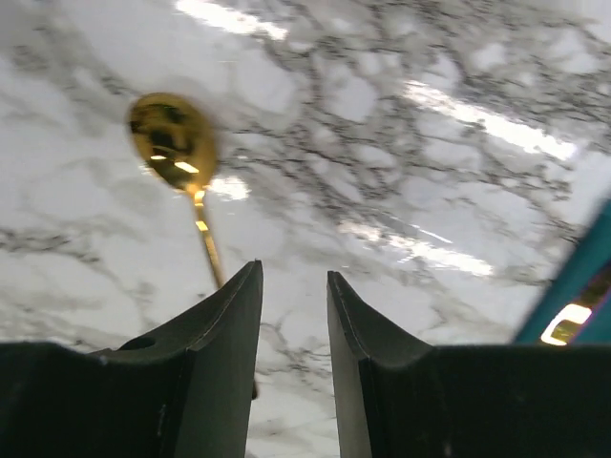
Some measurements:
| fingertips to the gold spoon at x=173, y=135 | 4 inches |
